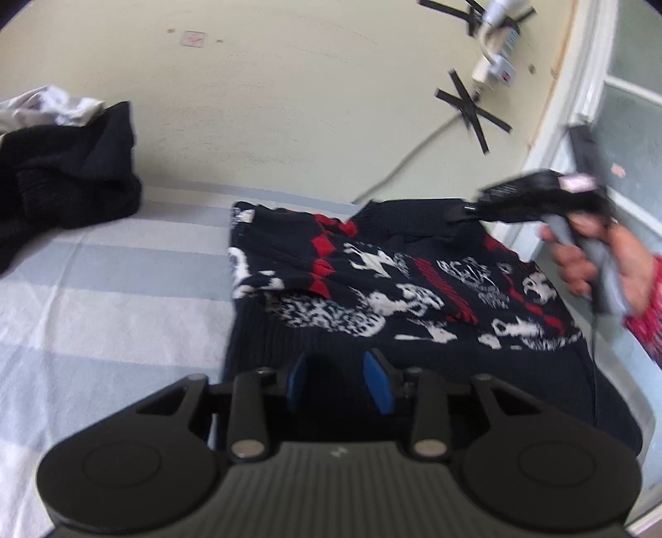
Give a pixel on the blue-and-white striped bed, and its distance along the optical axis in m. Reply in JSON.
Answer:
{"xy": [104, 298], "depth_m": 0.154}

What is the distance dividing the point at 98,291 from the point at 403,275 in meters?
0.236

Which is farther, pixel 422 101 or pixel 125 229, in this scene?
pixel 422 101

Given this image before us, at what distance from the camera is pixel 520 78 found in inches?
17.62

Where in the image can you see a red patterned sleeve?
(646, 327)

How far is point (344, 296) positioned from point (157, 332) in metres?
0.123

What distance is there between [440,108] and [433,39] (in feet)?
0.422

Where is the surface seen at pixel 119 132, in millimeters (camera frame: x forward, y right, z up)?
(214, -211, 143)

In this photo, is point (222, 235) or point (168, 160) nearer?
point (222, 235)

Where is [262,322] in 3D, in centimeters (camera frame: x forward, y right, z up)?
(16.6, -4.2, -2.3)

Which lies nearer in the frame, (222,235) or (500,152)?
(222,235)

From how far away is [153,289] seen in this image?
7.05 inches

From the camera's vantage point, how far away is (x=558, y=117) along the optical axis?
0.489 meters

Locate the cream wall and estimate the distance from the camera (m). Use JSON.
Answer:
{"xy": [290, 104], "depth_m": 0.384}

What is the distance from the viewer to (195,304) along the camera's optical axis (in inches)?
7.21

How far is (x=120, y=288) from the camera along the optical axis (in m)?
0.167

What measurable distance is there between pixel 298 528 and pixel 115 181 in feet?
0.962

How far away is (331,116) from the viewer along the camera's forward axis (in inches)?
16.31

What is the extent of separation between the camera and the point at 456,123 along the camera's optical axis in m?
0.478

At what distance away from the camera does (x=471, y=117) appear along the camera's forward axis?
1.543 ft
